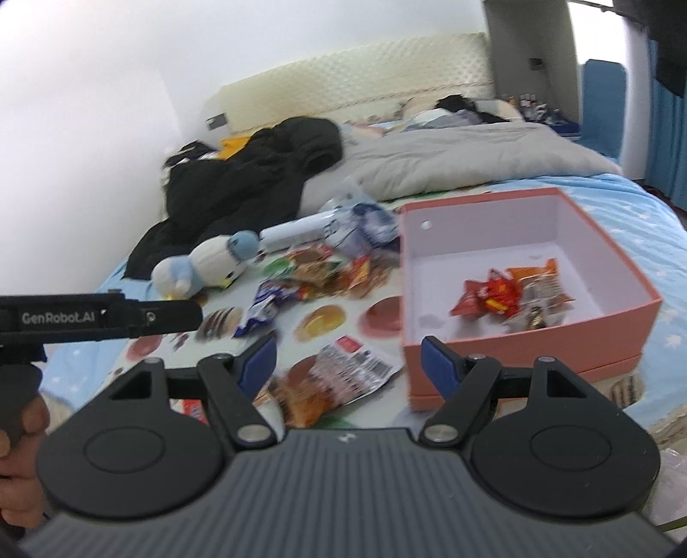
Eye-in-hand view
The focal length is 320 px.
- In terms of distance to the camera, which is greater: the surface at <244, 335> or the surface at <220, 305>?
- the surface at <220, 305>
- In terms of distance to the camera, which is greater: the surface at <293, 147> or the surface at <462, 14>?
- the surface at <462, 14>
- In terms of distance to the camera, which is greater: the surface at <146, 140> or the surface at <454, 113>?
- the surface at <146, 140>
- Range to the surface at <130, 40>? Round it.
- approximately 1.4 m
